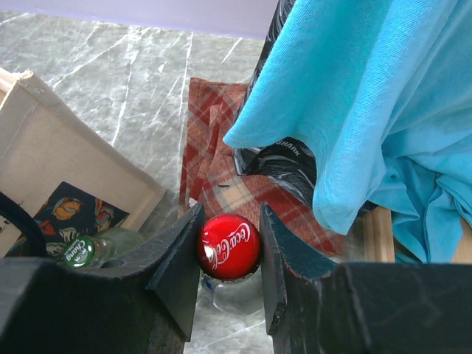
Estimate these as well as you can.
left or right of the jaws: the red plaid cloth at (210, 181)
Left.
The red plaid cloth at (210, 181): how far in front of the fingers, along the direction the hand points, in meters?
Around 0.159 m.
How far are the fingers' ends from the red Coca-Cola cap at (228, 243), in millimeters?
Around 33 mm.
